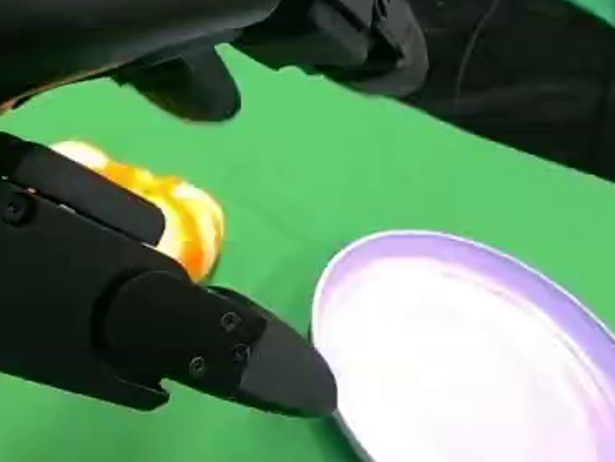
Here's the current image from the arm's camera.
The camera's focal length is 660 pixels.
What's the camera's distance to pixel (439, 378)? About 0.346 m.
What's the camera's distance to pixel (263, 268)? About 0.366 m.
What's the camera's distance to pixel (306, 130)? About 0.493 m.
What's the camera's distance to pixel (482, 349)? About 0.372 m.
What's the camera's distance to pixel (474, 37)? About 0.992 m.
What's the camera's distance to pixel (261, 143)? About 0.458 m.
